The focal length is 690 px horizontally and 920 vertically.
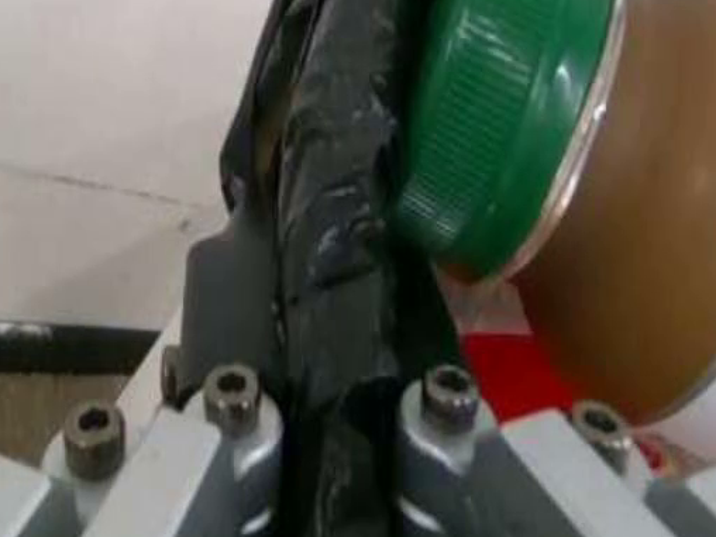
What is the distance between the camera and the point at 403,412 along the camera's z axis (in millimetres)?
101

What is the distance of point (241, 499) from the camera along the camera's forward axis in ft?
0.312

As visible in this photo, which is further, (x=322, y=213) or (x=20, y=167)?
(x=20, y=167)

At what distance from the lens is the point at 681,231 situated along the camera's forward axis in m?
0.132

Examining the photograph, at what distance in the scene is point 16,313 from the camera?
1.545 feet

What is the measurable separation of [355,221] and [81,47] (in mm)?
263

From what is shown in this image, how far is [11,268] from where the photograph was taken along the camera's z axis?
43.0 cm

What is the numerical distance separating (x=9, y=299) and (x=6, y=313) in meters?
0.015

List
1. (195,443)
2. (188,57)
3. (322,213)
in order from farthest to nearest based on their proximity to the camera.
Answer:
(188,57) → (322,213) → (195,443)

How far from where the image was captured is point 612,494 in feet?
0.276

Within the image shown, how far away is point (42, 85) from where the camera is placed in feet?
1.085

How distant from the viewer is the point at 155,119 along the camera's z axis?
381 mm

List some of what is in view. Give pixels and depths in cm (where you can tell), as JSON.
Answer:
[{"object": "black bag", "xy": [348, 145], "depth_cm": 11.4}, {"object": "green cap", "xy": [503, 88]}]

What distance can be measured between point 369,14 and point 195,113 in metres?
0.294

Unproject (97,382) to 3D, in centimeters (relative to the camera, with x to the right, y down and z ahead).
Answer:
(-22.5, 7.5, 56.9)

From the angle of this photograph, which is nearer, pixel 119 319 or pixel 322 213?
pixel 322 213

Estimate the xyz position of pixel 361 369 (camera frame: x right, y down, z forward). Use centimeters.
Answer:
(0.0, 1.1, 10.4)

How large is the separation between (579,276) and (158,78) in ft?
0.908
